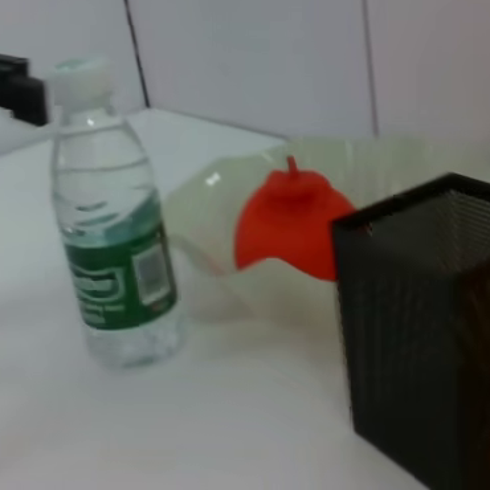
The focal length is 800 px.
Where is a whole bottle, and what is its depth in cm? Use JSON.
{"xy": [115, 266], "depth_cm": 43.8}
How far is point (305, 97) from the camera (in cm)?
74.9
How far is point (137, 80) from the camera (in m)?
1.01
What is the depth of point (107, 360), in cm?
46.8
